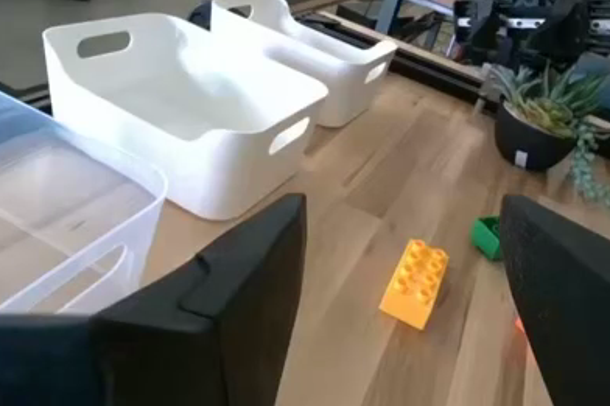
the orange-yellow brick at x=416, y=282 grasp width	3.0 centimetres
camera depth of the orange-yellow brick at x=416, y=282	33.4 centimetres
